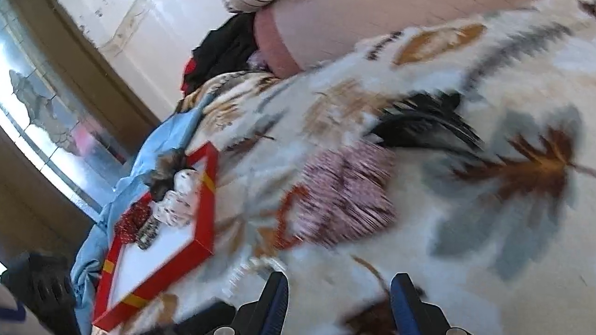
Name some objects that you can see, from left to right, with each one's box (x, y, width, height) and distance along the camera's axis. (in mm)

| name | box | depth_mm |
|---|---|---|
| red and white tray | [93, 142, 125, 189] | 336 |
| red scrunchie | [115, 200, 37, 44] | 393 |
| black cloth | [184, 13, 74, 83] | 707 |
| white beaded bracelet | [223, 257, 63, 41] | 242 |
| orange hair tie | [274, 184, 35, 67] | 246 |
| pink scrunchie | [295, 141, 100, 105] | 206 |
| black hair claw clip | [369, 92, 112, 66] | 214 |

